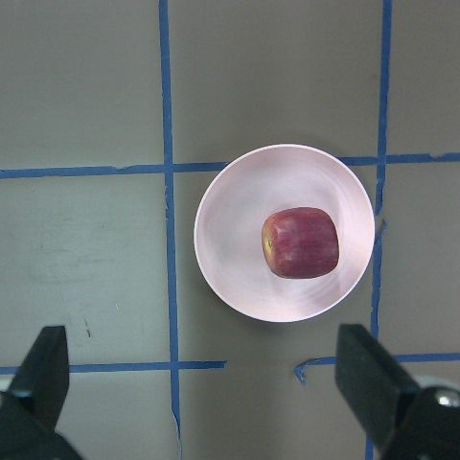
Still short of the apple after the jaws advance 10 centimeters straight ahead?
Yes.
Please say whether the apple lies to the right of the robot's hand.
Yes.
